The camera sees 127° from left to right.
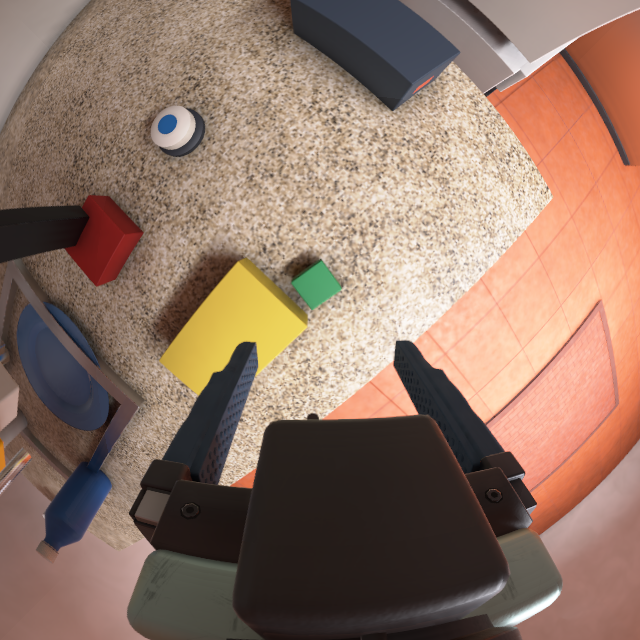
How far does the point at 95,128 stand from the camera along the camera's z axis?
0.272 m

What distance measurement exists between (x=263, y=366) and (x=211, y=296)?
4.19 inches

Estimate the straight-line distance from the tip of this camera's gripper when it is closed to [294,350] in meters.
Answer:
0.229

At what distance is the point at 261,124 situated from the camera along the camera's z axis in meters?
0.294

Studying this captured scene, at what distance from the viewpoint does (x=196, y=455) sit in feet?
0.252

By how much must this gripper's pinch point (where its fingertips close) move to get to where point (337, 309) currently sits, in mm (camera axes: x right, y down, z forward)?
(19, -34, 207)

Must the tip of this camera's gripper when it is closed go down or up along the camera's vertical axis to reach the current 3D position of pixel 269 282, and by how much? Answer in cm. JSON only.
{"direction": "up", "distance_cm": 6.6}

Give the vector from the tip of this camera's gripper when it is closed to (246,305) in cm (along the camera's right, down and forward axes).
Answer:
(-8.8, -3.7, 15.6)

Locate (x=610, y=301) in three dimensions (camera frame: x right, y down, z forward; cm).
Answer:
(218.4, -13.9, 137.1)

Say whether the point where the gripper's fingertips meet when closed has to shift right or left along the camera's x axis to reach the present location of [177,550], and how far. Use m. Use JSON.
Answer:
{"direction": "left", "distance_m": 0.031}

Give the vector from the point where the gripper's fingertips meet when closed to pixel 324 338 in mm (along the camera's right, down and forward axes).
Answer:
(2, 5, 220)

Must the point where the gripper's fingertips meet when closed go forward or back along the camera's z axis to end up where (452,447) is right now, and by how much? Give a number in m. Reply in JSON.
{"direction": "back", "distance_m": 0.081}

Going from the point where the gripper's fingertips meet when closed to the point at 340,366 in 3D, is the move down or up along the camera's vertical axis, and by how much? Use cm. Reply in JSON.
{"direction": "down", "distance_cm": 4.5}

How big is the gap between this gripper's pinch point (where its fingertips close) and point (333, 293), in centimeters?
18.5

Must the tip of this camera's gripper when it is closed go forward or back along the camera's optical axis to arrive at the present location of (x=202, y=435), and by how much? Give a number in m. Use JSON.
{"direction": "back", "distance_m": 0.083}

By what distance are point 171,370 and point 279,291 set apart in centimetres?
18.3

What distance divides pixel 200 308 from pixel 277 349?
105mm

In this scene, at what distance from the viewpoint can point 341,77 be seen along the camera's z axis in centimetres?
27.4

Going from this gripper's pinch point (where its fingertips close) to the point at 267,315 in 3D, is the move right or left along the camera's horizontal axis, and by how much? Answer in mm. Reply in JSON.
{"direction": "left", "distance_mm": 64}

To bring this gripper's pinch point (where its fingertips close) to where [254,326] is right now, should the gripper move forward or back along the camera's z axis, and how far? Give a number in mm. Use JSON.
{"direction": "forward", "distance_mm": 164}
